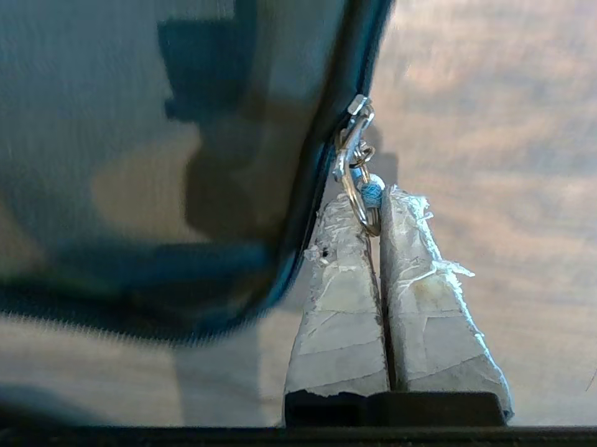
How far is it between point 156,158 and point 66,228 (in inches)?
3.90

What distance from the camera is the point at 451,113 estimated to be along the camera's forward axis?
0.27 meters

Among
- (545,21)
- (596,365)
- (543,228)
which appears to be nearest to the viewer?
(545,21)

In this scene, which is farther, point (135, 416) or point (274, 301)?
point (135, 416)

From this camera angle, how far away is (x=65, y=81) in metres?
0.27

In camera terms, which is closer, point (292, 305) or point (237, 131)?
point (237, 131)

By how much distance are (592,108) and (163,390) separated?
46.2 centimetres

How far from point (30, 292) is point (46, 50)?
0.21 m

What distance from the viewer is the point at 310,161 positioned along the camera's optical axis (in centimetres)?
28.8

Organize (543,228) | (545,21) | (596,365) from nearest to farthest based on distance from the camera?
1. (545,21)
2. (543,228)
3. (596,365)

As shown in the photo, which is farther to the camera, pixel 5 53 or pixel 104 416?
pixel 104 416

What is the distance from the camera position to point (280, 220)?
0.32 m

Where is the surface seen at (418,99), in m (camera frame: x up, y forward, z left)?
(0.084, 0.265, -0.081)

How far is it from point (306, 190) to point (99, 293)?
0.21 metres

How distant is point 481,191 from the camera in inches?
11.64

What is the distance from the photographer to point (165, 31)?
253 mm

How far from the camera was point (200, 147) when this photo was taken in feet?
0.95

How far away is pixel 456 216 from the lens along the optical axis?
30.8cm

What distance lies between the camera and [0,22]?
260 mm

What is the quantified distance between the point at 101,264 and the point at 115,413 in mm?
209

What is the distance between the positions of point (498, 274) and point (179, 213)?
0.27m

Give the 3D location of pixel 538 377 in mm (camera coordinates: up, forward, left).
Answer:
(-163, 396, -251)

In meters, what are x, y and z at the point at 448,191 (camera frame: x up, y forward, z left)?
(0.024, 0.297, -0.114)
